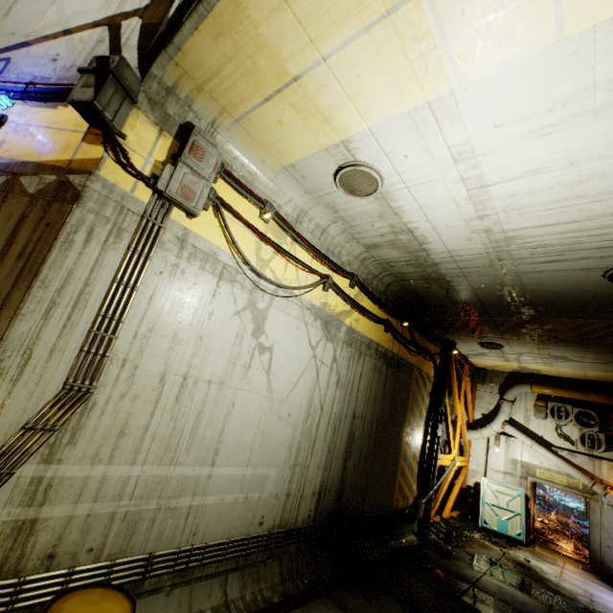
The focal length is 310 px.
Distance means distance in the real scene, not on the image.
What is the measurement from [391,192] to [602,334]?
8.09 m

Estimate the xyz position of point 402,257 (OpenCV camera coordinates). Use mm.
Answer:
(2315, -1186, 7371)

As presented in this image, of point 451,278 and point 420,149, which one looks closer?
point 420,149

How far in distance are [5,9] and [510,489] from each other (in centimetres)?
2068

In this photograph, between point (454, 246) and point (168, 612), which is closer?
point (168, 612)

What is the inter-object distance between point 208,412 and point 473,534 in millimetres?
13211

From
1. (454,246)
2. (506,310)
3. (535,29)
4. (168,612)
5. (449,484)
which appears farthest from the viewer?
(449,484)

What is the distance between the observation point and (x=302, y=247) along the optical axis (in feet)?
20.8

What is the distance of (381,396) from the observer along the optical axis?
8.82 meters

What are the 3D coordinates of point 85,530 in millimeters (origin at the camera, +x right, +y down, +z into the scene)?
(-2641, 2675, 3666)

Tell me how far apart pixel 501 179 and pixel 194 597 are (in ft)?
25.4

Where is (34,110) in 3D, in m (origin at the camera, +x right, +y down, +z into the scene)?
(-3.70, -2.67, 4.17)

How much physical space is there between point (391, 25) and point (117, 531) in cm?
661

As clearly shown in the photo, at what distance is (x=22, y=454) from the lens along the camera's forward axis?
3.24 m

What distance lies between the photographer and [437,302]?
9.42m

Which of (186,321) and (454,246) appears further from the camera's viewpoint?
(454,246)

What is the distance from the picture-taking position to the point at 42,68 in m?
4.43

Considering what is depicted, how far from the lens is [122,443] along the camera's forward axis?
395 centimetres

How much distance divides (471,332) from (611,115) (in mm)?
8981

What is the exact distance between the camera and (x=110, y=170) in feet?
12.6

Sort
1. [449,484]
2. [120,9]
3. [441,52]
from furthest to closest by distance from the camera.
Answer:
[449,484], [120,9], [441,52]

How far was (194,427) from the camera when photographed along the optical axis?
4672mm

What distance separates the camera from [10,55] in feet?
15.1
